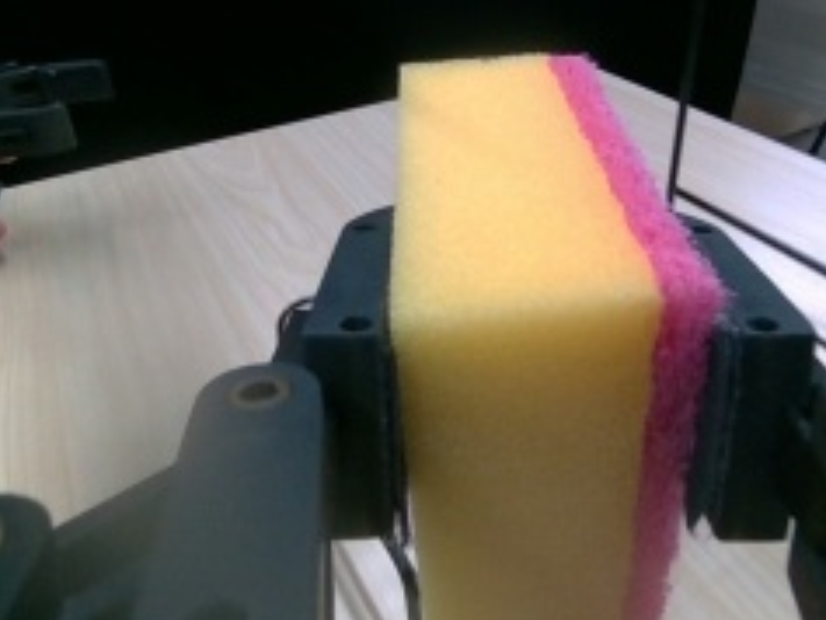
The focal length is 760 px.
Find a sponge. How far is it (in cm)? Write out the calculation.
Position in the image: (555, 287)
Edge pixels: (395, 346), (705, 346)
Size in the image = 705 - 395 = 310 px
Actual size ≈ 3.0 cm
Depth = focal length × actual size / size in the image = 760 × 3.0 / 310 = 7.4 cm
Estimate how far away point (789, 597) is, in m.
0.244
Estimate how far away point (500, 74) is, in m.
0.135
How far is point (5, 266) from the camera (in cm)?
44.4
